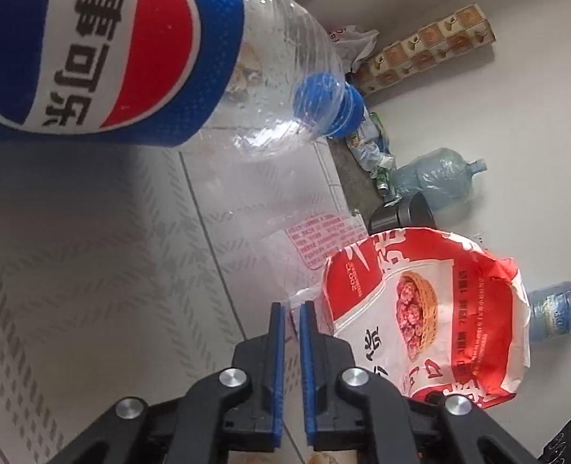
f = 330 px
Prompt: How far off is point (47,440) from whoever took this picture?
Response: around 7.2 centimetres

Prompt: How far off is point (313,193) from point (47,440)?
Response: around 20.5 centimetres

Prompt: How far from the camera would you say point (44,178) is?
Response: around 9.8 centimetres

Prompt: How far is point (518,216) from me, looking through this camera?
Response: around 129.5 centimetres

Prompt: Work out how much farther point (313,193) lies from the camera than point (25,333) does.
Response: around 14.4 centimetres

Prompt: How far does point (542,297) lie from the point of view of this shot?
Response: around 114.3 centimetres

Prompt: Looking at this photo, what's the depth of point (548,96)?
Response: around 105.4 centimetres

